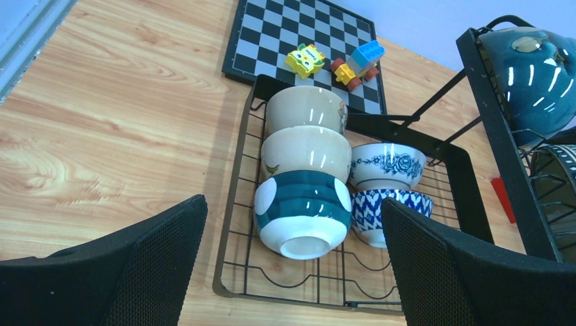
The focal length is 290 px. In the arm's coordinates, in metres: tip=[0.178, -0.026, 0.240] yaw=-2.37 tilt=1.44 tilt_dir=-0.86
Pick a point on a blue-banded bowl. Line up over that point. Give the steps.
Blue-banded bowl: pixel (303, 206)
Spot straight below the gripper: (222, 270)
Offset right in the picture ≈ 0.061 m
Offset up in the picture ≈ 0.055 m
Picture right, in the arm's axes = (cos(yaw), sin(yaw)) = (cos(-2.37), sin(-2.37)) = (-0.717, -0.697)
Picture up, in the arm's axes = (-sin(yaw), cos(yaw)) = (0.697, -0.717)
Move = offset right × picture right + offset up × picture up = 0.061 × (-0.717, -0.697) + 0.055 × (0.697, -0.717) = (-0.005, -0.082) m
Target = tip + move = (0.178, -0.026) + (-0.005, -0.082) = (0.173, -0.108) m
Length of the move = √((-0.005)² + (-0.082)²) = 0.082 m
Lined up already (within 0.02 m)? 0.082 ≥ 0.02, so no
